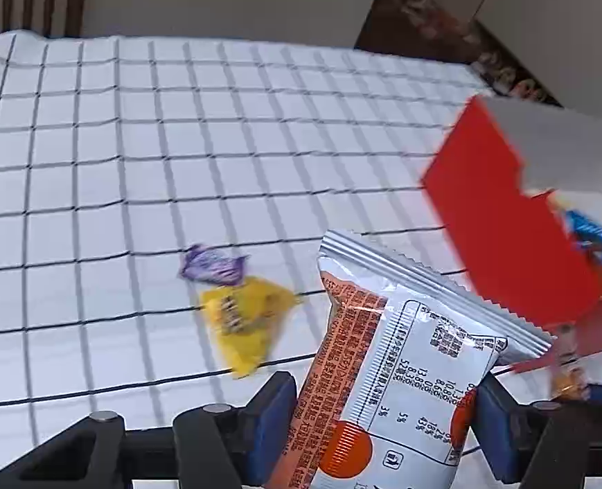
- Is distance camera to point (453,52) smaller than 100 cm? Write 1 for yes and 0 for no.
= 0
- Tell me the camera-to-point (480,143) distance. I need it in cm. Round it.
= 39
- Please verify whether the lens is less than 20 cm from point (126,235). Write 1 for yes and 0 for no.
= 0
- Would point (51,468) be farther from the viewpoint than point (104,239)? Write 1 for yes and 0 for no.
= 0
